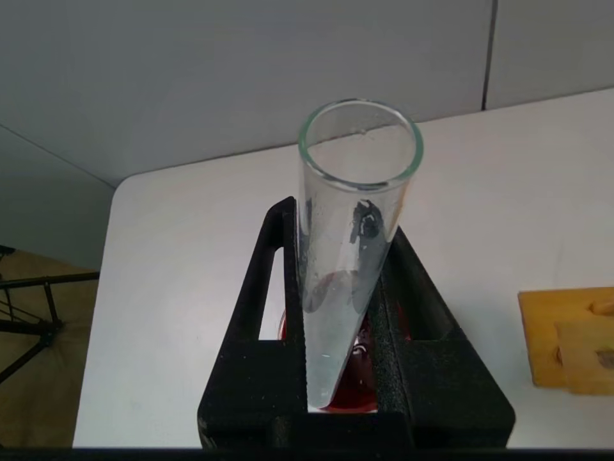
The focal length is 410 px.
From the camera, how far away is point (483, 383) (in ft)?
0.239

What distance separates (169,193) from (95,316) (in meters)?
0.151

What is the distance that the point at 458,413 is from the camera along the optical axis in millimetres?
68

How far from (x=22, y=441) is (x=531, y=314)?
165.1cm

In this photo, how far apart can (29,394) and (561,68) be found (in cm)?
172.6

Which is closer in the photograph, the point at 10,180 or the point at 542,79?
the point at 542,79

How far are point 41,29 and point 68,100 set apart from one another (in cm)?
7.8

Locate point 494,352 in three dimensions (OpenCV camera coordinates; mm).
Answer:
(135, 88, 302)

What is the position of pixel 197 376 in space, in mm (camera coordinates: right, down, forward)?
(-98, 131, 366)

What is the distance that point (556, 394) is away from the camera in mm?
282

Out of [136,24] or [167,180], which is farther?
[167,180]

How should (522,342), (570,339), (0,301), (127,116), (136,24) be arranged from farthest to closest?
(0,301)
(127,116)
(522,342)
(136,24)
(570,339)

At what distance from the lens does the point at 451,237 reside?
33.9 centimetres

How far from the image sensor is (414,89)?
33.3 cm

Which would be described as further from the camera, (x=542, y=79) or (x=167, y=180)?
(x=167, y=180)

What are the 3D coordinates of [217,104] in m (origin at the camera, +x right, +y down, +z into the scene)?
(-0.076, -0.107, 0.345)

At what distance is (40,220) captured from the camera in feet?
2.054

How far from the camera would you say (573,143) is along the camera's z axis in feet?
1.096

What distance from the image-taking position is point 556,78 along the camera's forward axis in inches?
12.76

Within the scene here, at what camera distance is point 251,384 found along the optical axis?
0.074 metres

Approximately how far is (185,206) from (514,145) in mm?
319

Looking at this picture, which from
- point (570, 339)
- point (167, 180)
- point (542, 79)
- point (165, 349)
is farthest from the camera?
point (167, 180)

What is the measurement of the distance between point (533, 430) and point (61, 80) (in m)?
0.422
